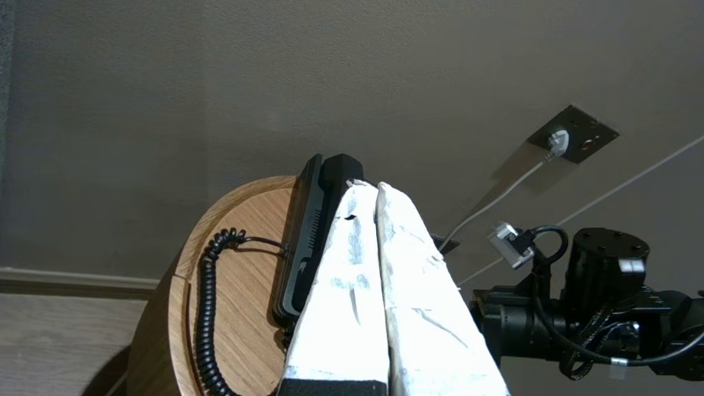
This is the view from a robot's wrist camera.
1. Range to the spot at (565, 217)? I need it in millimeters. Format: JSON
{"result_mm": 1081}
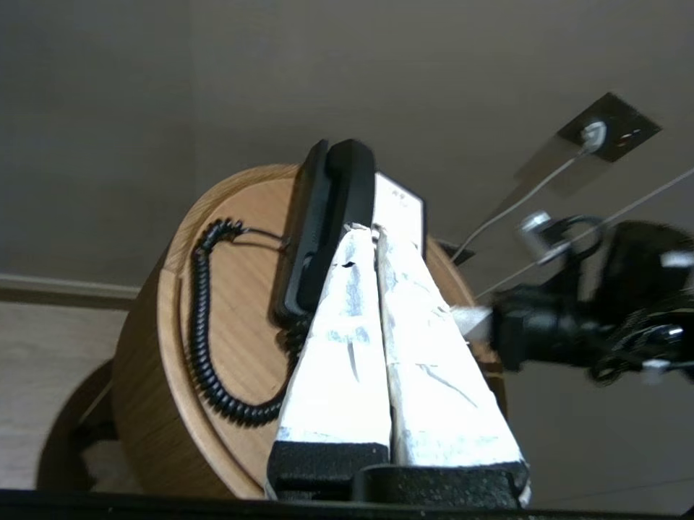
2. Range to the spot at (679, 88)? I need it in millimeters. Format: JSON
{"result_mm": 703}
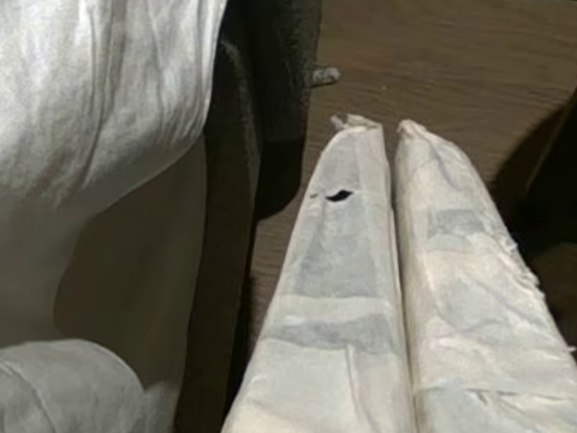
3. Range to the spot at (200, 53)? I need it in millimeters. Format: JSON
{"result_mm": 234}
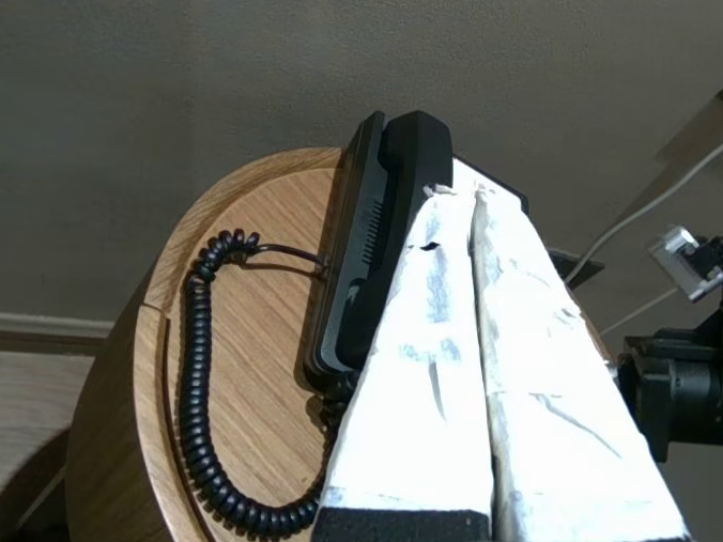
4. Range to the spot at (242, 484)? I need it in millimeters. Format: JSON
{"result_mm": 385}
